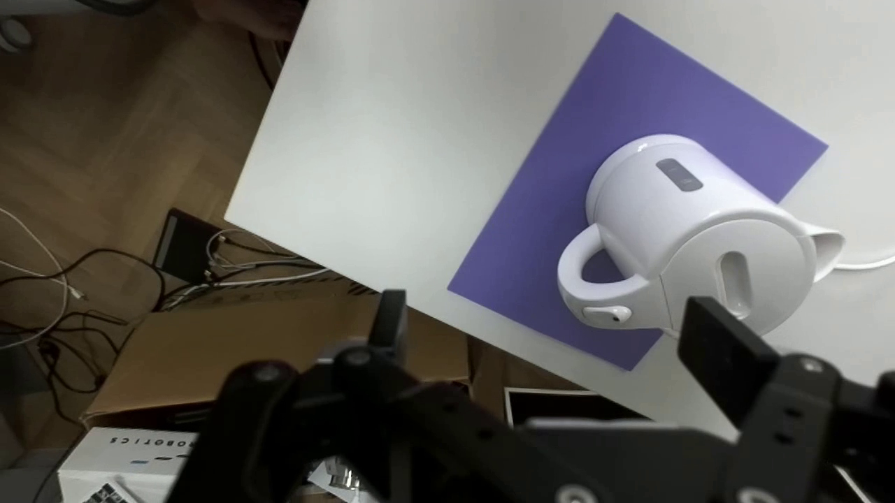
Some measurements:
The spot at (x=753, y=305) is 0.18 metres above the tabletop.
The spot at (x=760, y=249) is 0.18 metres above the tabletop.
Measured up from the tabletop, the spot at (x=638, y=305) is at 0.18 metres.
